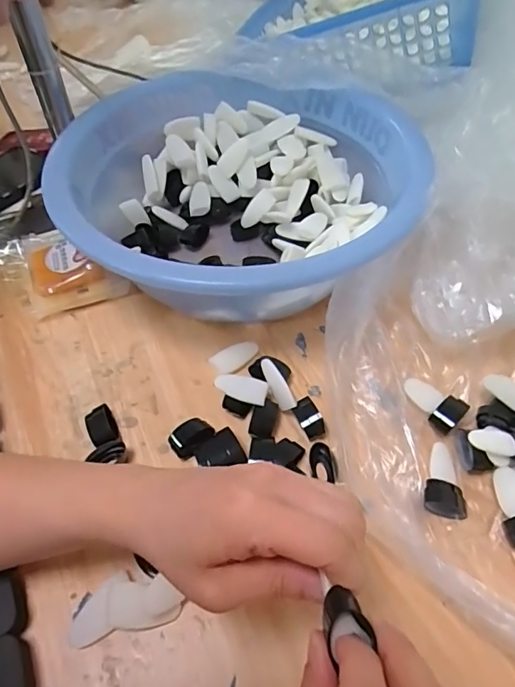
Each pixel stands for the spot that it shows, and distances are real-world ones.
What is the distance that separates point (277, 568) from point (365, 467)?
15.7 centimetres

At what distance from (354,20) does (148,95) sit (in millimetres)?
245

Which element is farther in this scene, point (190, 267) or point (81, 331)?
point (81, 331)

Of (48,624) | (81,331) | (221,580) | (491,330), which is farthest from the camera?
(81,331)

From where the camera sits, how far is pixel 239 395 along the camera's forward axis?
38.2cm

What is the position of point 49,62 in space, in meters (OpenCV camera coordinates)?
(-0.205, -0.277, 0.474)

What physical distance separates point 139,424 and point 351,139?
1.275 feet

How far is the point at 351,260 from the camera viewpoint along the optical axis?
1.175 feet

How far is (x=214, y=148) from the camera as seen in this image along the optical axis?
55.4 centimetres

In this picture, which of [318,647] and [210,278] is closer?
[318,647]

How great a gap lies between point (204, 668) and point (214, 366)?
22.0 cm

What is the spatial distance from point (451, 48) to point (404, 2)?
72 millimetres

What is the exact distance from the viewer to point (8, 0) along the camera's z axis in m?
0.402

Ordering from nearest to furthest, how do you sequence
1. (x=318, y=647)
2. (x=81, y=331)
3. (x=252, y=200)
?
(x=318, y=647) < (x=81, y=331) < (x=252, y=200)

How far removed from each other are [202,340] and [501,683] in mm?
326

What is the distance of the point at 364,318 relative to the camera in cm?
39.0

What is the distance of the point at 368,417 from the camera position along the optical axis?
0.384m

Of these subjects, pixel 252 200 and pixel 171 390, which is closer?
pixel 171 390

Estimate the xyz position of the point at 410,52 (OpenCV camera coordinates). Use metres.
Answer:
(0.168, -0.319, 0.528)

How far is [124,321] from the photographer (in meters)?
0.464

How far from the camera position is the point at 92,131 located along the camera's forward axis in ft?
1.646

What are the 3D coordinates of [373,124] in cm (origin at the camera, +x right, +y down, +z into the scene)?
(12.2, -23.1, 50.5)

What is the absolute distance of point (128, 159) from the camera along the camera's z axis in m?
0.578
